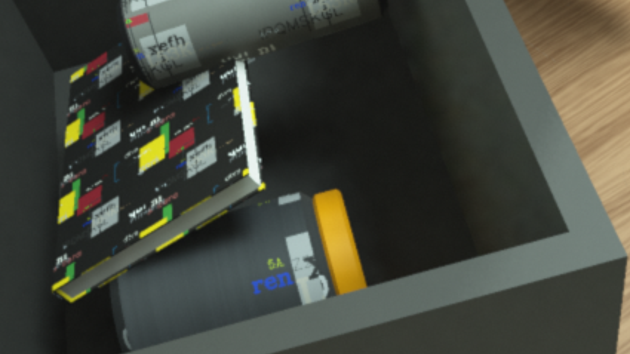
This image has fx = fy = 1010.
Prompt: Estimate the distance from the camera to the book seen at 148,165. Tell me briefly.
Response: About 50.2 centimeters from the camera.

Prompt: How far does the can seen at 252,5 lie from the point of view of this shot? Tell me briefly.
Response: It's about 49.9 centimeters away.

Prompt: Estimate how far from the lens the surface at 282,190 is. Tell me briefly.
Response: 60.8 centimeters from the camera.

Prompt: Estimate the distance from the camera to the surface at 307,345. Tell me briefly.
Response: The surface at 307,345 sits about 30.5 centimeters away.

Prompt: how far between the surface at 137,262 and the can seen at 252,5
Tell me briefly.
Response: It's about 13.8 centimeters.

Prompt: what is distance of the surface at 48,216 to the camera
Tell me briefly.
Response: About 59.9 centimeters.

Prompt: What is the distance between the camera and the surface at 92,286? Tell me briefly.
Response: The camera is 49.1 centimeters from the surface at 92,286.

